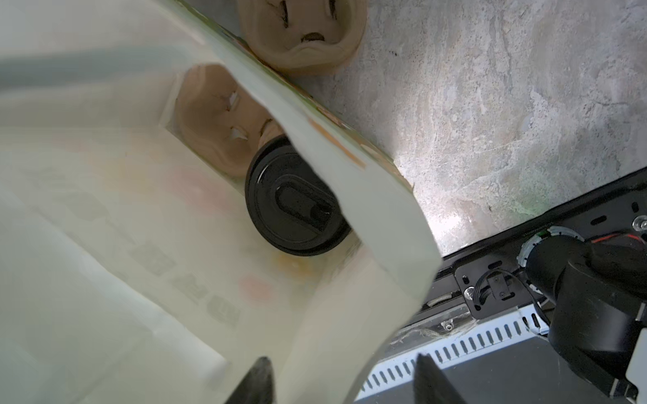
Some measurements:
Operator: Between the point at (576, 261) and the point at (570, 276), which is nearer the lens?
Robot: point at (570, 276)
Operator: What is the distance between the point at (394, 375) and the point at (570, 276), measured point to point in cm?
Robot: 23.5
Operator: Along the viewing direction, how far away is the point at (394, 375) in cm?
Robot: 35.4
